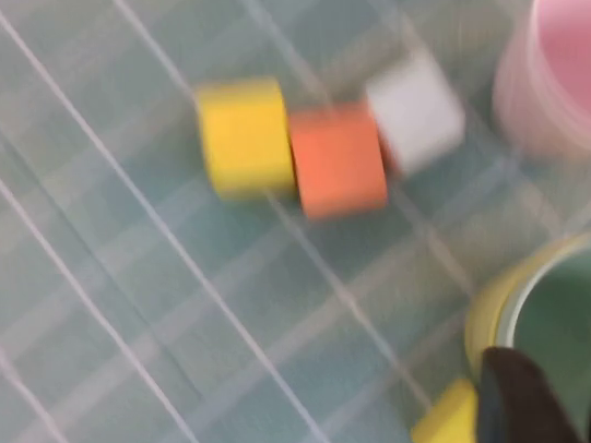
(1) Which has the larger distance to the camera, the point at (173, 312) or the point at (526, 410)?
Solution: The point at (173, 312).
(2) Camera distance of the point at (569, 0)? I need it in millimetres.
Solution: 291 millimetres.
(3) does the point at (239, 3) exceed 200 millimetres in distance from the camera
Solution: Yes.
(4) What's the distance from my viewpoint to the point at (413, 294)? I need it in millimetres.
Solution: 331 millimetres.
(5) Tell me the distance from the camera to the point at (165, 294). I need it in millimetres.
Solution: 337 millimetres.
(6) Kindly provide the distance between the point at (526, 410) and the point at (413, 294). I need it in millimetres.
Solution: 244 millimetres.
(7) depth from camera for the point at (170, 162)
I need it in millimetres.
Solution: 345 millimetres.
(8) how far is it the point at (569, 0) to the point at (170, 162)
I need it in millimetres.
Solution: 202 millimetres.
